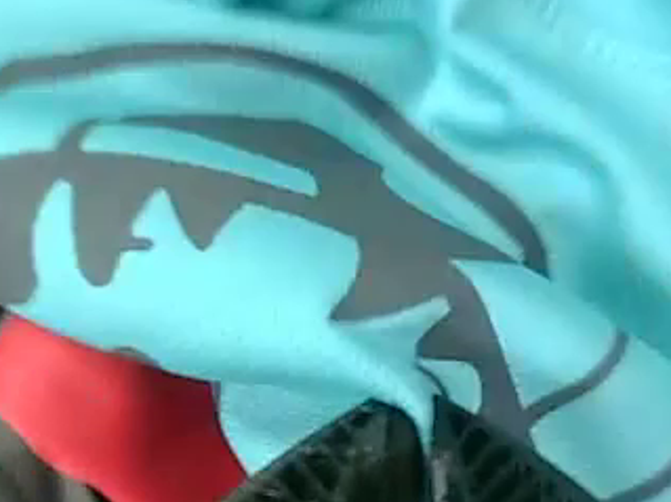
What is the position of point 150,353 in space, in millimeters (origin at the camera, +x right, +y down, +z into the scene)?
(-26, 15, 140)

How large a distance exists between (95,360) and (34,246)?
0.059 feet

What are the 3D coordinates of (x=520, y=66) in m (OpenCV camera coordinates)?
(0.032, -0.032, 0.165)

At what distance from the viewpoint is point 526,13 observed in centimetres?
16.6

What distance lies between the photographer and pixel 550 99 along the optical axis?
0.538 feet

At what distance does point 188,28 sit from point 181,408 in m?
0.060

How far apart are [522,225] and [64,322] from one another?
0.247ft

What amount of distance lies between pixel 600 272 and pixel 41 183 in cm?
9.2

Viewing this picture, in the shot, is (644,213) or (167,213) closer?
(167,213)

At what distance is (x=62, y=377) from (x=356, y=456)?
0.157ft

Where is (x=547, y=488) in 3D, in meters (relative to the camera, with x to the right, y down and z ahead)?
(0.025, 0.028, 0.110)

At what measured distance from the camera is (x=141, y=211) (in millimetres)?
140

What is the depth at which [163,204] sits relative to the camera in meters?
0.140

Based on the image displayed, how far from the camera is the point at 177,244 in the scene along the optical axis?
0.139 m

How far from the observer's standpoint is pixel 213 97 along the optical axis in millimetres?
157

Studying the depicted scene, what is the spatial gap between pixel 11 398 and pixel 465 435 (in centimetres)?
6.5

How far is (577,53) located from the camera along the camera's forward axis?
6.53 inches

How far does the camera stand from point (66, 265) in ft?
0.460

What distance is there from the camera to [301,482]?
11.5 cm
